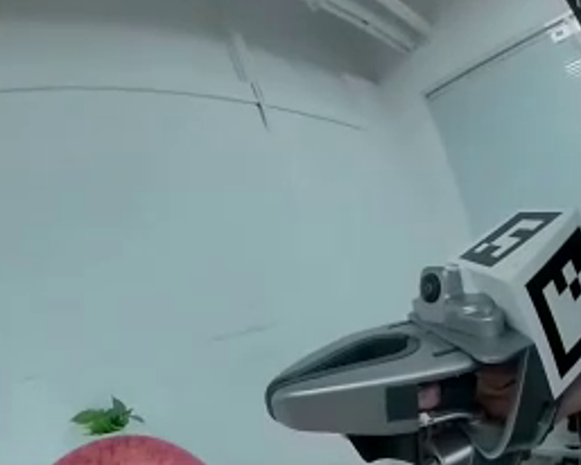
Which sits in front relative to the camera, the surface at (96,102) or the surface at (68,262)?
A) the surface at (68,262)
B) the surface at (96,102)
A)
depth check: the surface at (10,224) vs the surface at (107,53), which is farther
A) the surface at (107,53)
B) the surface at (10,224)
A)
the camera and the surface at (313,170) less than 3 m apart?
A) No
B) Yes
B)
What distance separates the surface at (105,391) from the camera?
A) 4.21 m
B) 0.89 m
C) 1.93 m
D) 0.41 m
B)
Work out how far the surface at (159,186) is from the camera's viewpoint.
A) 2.40 m
B) 1.32 m
B)
